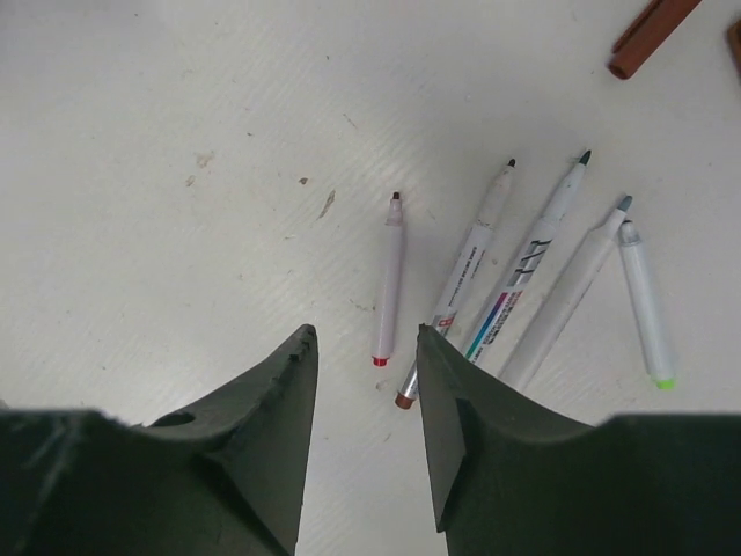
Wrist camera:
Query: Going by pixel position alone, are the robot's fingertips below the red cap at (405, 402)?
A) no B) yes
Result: A
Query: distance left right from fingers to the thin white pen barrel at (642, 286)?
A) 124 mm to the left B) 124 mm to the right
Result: B
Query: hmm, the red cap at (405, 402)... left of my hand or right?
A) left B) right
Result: B
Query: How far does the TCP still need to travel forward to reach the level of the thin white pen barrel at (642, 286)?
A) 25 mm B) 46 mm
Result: B
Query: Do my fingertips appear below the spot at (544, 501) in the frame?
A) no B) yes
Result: A
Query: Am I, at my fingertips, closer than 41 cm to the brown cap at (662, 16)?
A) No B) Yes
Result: B
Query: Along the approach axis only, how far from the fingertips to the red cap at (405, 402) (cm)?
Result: 1.7 cm
